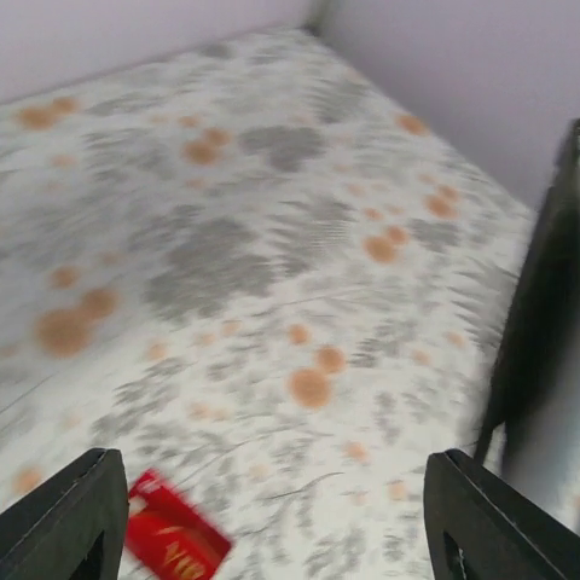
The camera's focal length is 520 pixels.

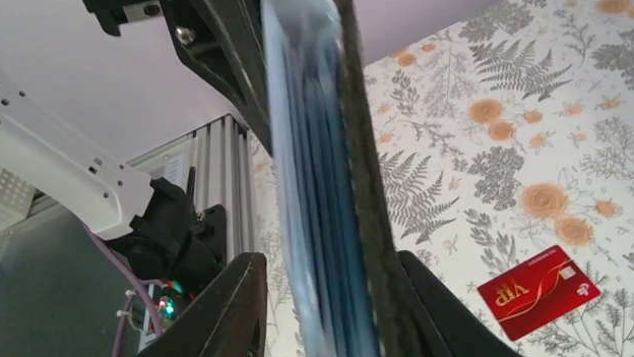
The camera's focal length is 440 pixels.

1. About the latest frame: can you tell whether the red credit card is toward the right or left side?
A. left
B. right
B. right
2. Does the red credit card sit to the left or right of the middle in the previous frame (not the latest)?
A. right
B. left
B. left
